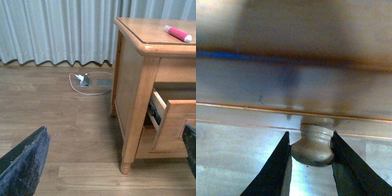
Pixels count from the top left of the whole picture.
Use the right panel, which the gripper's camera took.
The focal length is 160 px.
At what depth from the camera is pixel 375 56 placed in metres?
0.04

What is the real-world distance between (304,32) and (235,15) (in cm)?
1.7

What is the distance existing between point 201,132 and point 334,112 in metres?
0.42

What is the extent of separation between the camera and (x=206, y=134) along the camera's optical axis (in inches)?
15.82

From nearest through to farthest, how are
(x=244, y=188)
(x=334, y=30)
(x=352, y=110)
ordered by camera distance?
1. (x=334, y=30)
2. (x=352, y=110)
3. (x=244, y=188)

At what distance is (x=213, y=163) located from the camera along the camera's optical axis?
1.251 ft

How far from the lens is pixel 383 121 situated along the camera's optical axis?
0.250ft

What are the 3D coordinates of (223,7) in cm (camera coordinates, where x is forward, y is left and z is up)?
(3.8, 1.6, 2.1)

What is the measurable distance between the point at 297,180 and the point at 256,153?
0.381 ft

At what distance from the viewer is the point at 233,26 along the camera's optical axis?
0.04 meters

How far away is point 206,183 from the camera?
370mm

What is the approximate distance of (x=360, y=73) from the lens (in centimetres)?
4.5

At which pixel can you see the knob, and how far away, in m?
[313, 150], 0.079 m

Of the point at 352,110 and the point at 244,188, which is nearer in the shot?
the point at 352,110

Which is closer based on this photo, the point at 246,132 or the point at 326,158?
the point at 326,158

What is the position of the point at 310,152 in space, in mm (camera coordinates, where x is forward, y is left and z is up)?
(78, -8, -27)

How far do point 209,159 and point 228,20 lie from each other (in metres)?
0.42

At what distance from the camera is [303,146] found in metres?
0.08
